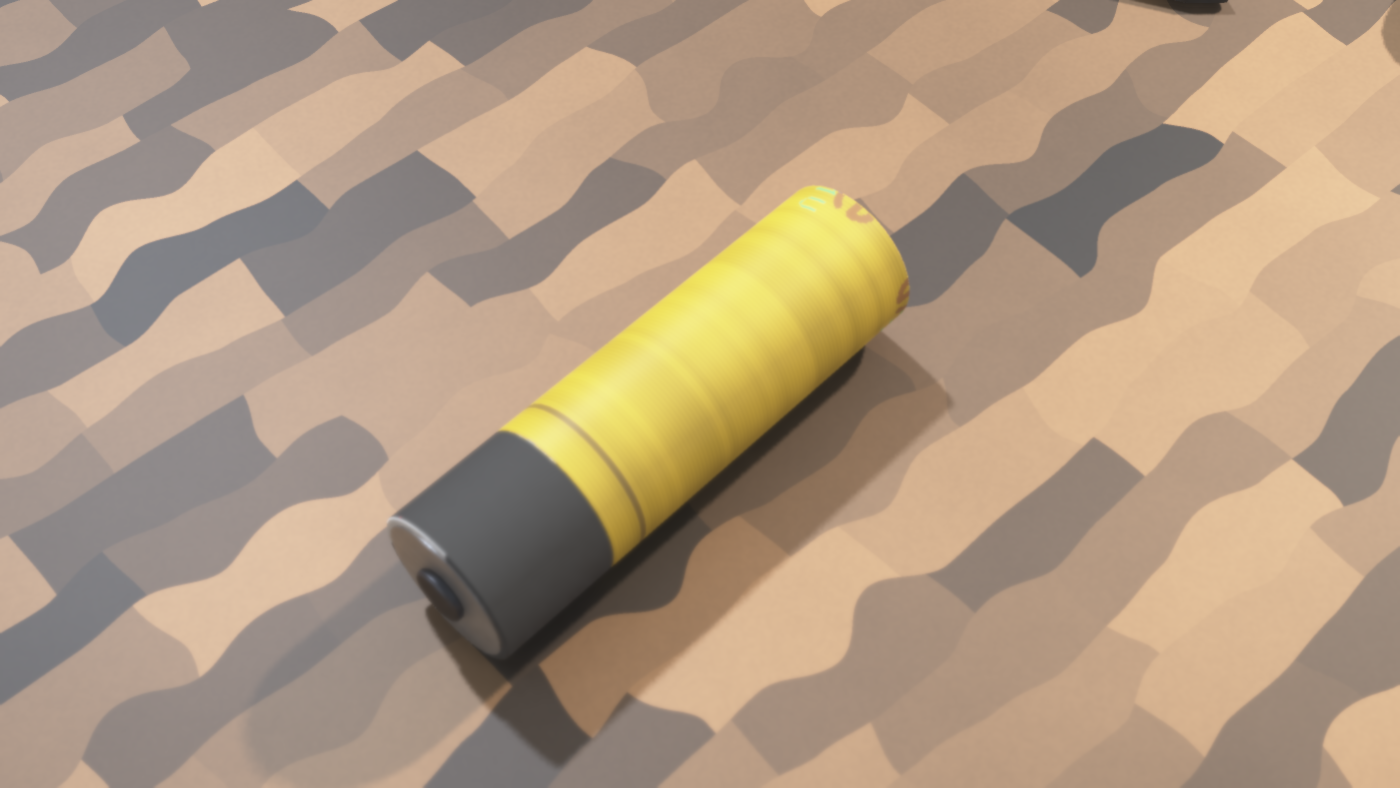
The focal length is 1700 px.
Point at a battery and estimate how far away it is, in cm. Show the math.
Pixel: (649, 419)
Edges: (431, 603), (872, 217)
Apparent size = √((872 − 431)² + (603 − 217)²) = 586 px
Actual size ≈ 7.2 cm
Distance = focal length × actual size ÷ apparent size = 1700 × 7.2 ÷ 586 = 20.9 cm
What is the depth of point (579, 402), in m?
0.197
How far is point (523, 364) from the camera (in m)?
0.226
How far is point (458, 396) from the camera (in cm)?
22.3
